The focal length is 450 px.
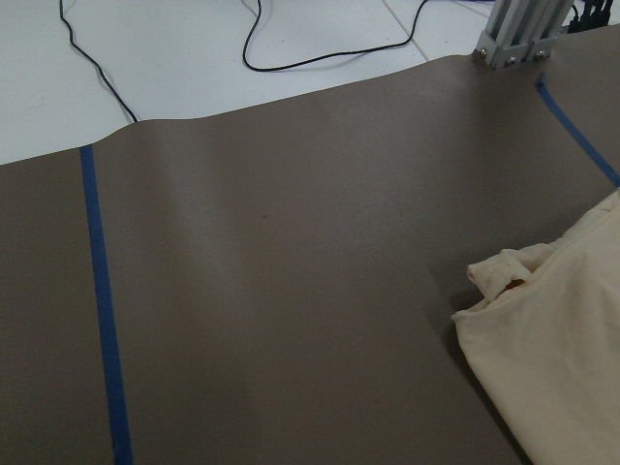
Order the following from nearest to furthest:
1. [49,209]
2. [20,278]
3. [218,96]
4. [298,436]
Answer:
[298,436], [20,278], [49,209], [218,96]

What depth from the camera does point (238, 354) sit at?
0.930 feet

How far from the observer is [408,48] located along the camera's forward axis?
0.613 meters

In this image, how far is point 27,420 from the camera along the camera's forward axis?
261 mm

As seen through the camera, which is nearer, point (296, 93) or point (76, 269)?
point (76, 269)

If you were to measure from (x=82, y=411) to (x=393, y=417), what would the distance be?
0.601ft

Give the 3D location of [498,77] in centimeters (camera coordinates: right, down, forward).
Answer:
(17.5, -14.6, 41.9)

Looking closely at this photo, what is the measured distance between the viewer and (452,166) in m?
0.366

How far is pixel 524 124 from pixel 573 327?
0.607 feet

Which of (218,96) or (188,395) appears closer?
(188,395)

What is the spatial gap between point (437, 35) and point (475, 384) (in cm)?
51.8

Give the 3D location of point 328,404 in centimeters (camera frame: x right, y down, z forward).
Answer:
(1.1, 10.1, 26.8)

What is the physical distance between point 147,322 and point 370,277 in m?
0.151

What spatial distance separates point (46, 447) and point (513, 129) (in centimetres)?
41.0

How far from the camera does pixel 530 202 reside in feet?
1.138

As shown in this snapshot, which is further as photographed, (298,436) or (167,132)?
(167,132)

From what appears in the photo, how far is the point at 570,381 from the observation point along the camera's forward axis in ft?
0.902

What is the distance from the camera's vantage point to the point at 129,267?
314 millimetres

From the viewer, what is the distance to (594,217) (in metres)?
0.337

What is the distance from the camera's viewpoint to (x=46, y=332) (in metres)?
0.289

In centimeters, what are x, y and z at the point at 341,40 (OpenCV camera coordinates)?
(4.3, -26.9, 62.1)

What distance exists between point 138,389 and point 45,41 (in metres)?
0.557

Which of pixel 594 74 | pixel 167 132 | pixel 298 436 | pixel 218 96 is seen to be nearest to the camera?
pixel 298 436
